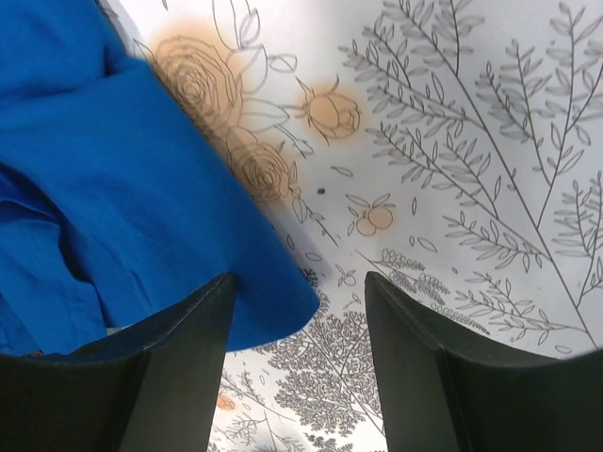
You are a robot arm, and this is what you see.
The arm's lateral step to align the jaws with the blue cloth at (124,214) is 8 centimeters left.
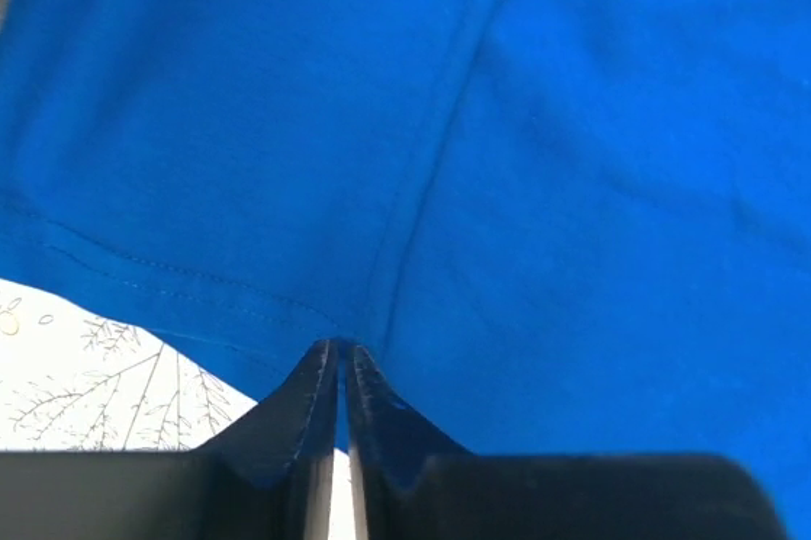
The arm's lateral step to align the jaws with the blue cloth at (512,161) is 4 centimeters right.
